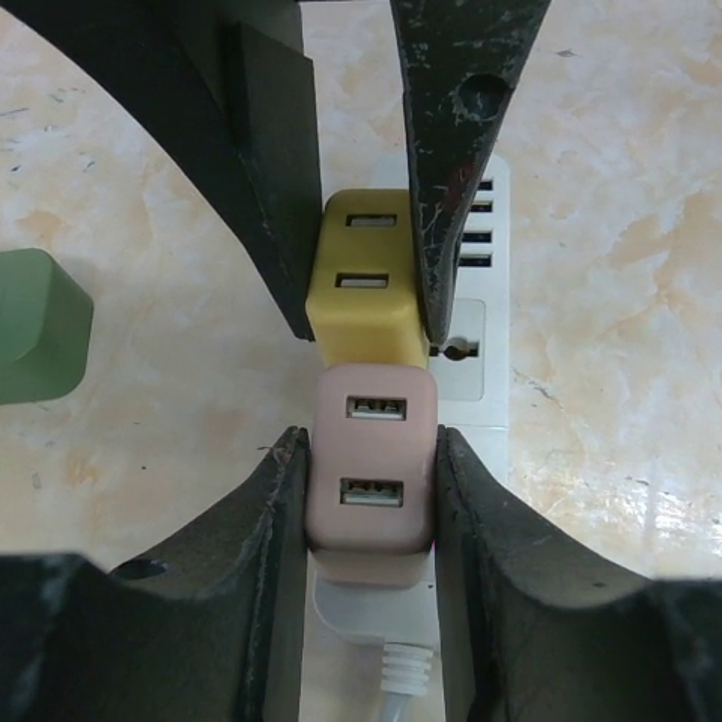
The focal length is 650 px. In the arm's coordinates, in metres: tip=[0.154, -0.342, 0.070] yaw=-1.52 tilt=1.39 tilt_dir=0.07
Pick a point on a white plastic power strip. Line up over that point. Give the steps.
White plastic power strip: pixel (369, 615)
Going straight down, the gripper lands at: (373, 445)
Error right in the image ≈ -0.004 m
Error up in the image ≈ -0.033 m
Image right, in the arm's axes = (cos(yaw), sin(yaw)) = (cos(-1.52), sin(-1.52)) = (0.051, -0.999)
Image up, in the arm's axes = (-sin(yaw), cos(yaw)) = (0.999, 0.051)
Move = error right * image right + error up * image up = -0.004 * (0.051, -0.999) + (-0.033) * (0.999, 0.051) = (-0.033, 0.002) m
Target = tip + move = (0.154, -0.342) + (-0.033, 0.002) = (0.121, -0.340) m
Distance to move = sqrt((-0.033)^2 + 0.002^2) = 0.033 m
Lined up to begin with (within 0.02 m)? 0.033 >= 0.02, so no
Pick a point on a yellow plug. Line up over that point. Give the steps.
Yellow plug: pixel (360, 304)
Going straight down, the gripper lands at: (373, 445)
Error right in the image ≈ -0.001 m
Error up in the image ≈ 0.026 m
Image right, in the arm's axes = (cos(yaw), sin(yaw)) = (cos(-1.52), sin(-1.52)) = (0.051, -0.999)
Image up, in the arm's axes = (-sin(yaw), cos(yaw)) = (0.999, 0.051)
Move = error right * image right + error up * image up = -0.001 * (0.051, -0.999) + 0.026 * (0.999, 0.051) = (0.026, 0.002) m
Target = tip + move = (0.154, -0.342) + (0.026, 0.002) = (0.180, -0.340) m
Distance to move = sqrt(0.026^2 + 0.002^2) = 0.026 m
Lined up to begin with (within 0.02 m)? 0.026 >= 0.02, so no
